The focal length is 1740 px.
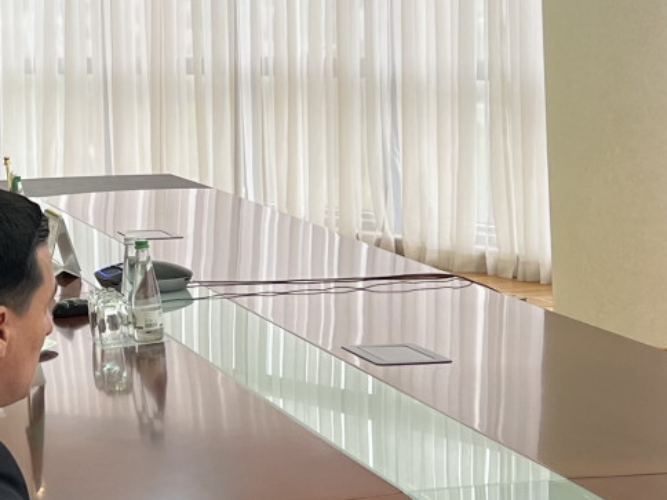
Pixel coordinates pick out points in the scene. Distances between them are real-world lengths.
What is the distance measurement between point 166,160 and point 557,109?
393 centimetres

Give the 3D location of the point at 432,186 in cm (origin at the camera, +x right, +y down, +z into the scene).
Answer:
(51, -33, 893)

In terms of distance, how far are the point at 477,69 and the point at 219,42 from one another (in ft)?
6.04

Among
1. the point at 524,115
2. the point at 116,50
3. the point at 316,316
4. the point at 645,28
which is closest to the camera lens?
the point at 316,316

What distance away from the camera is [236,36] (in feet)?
32.0

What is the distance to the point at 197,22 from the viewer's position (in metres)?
9.89

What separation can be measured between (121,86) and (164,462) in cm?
785

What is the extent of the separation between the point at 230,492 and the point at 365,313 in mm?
1365

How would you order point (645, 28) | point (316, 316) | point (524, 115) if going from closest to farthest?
point (316, 316)
point (645, 28)
point (524, 115)

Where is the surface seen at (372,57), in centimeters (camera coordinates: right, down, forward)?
(21, -101, 908)

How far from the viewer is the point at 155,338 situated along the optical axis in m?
3.50

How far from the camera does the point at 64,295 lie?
13.2 ft

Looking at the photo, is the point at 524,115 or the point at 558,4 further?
the point at 524,115

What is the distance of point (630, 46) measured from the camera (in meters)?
6.42

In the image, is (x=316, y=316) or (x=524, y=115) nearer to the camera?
(x=316, y=316)

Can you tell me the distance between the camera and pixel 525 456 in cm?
263

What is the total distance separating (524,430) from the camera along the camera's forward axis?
9.15 ft

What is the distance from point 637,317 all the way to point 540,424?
3.88 m

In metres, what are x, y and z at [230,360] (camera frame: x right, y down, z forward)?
(-0.20, 0.21, 3.33)

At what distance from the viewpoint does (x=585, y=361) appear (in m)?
3.29

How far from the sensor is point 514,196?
27.9 ft

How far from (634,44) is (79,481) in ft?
14.2

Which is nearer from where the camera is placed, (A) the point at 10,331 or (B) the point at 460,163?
(A) the point at 10,331
